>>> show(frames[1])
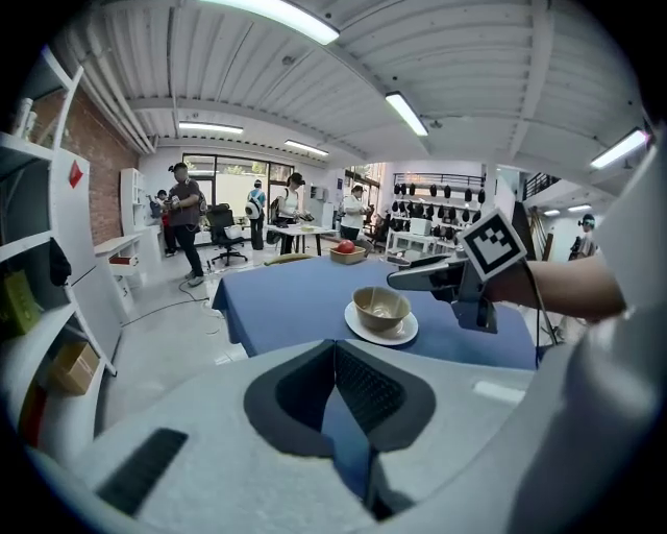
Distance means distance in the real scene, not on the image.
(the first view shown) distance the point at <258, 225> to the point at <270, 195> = 195 centimeters
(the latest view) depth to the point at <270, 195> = 474 centimeters
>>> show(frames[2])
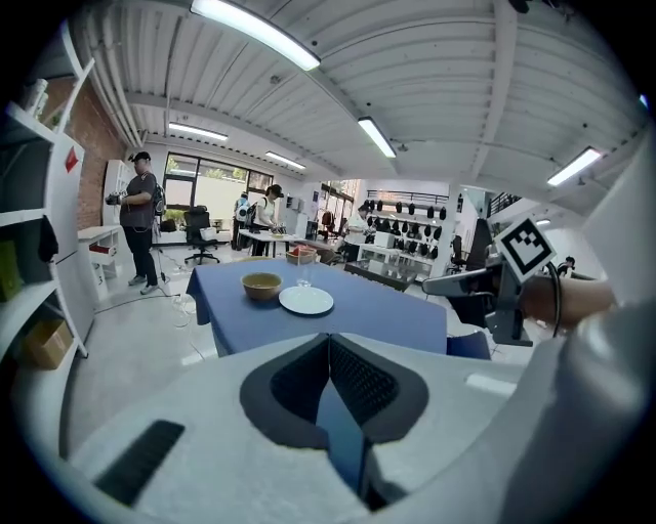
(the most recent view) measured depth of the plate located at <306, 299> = 43 centimeters
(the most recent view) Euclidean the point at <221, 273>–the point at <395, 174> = 472 centimeters
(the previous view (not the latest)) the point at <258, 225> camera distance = 340 centimeters
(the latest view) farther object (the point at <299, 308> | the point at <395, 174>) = the point at <395, 174>
